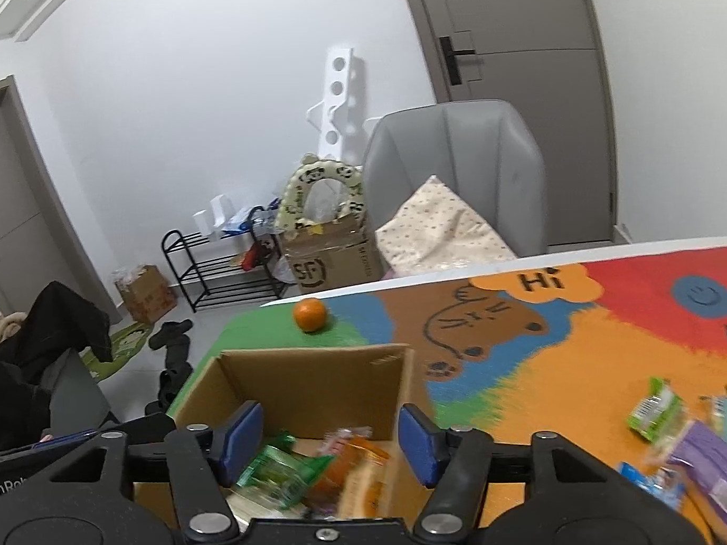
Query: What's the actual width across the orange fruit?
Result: ~42 millimetres
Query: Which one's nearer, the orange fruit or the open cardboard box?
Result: the open cardboard box
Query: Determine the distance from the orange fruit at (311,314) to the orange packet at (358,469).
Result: ~265 millimetres
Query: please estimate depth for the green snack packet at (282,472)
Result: ~250 millimetres
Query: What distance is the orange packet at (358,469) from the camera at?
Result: ~237 millimetres
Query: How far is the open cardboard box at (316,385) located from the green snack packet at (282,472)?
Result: ~72 millimetres
